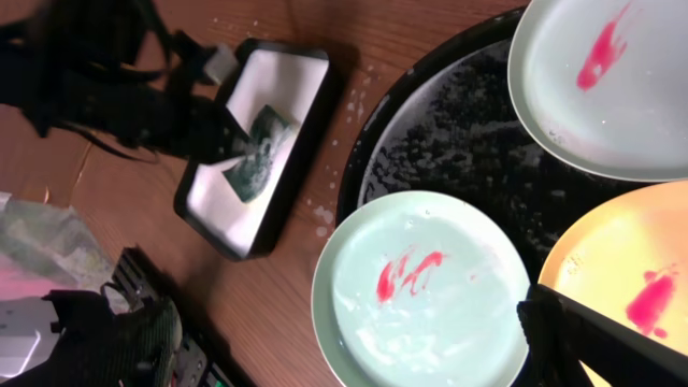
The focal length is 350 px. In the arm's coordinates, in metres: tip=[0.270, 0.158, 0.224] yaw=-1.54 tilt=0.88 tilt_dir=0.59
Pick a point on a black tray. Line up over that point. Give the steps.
Black tray: pixel (462, 140)
Where the gripper would land: (493, 302)
Gap right in the picture ≈ -0.013 m
Gap up in the picture ≈ 0.143 m
Picture right, in the arm's axes = (cos(yaw), sin(yaw)) = (cos(-1.54), sin(-1.54)) = (0.031, -1.000)
Picture up, in the arm's axes = (-sin(yaw), cos(yaw)) = (1.000, 0.031)
Move = gap right × picture right + gap up × picture up = -0.013 × (0.031, -1.000) + 0.143 × (1.000, 0.031) = (0.143, 0.017) m
New position = tip + move = (0.270, 0.158) + (0.143, 0.017) = (0.413, 0.175) m
Distance to move = √(0.143² + 0.017²) = 0.144 m
Lined up to begin with (within 0.02 m)? 0.144 ≥ 0.02, so no
